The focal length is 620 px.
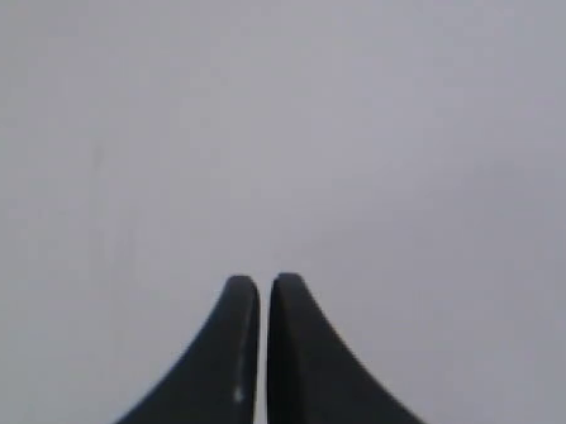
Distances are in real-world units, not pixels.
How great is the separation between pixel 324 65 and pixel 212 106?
0.069 metres

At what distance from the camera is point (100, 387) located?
0.325 m

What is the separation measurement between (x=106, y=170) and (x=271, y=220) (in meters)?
0.097

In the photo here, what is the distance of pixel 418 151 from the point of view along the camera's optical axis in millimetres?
337

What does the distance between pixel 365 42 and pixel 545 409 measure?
0.208m

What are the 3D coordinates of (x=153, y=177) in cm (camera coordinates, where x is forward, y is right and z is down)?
(34.3, -7.1, -1.9)

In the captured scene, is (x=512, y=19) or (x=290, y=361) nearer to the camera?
(x=290, y=361)

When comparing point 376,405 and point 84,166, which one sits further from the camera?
point 84,166

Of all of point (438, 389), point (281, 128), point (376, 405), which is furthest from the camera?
point (281, 128)

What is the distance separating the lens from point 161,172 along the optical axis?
343 mm

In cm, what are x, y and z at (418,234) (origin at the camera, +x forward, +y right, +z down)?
(32.7, 7.0, 1.1)

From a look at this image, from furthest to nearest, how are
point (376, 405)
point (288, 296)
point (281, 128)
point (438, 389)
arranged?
point (281, 128)
point (438, 389)
point (288, 296)
point (376, 405)

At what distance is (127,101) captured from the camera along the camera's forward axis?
354 millimetres

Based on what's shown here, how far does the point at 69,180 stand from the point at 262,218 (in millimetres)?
111

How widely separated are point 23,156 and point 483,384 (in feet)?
0.887

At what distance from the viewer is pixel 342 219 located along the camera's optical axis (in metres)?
0.331

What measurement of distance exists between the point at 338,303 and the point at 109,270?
0.122 metres

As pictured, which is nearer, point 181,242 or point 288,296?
point 288,296

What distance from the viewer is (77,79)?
359mm

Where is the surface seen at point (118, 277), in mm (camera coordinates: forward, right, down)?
(334, -87, 35)

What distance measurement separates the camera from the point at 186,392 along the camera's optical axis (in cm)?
7.9

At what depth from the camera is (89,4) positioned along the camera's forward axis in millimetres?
369

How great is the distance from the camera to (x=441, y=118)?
0.340m
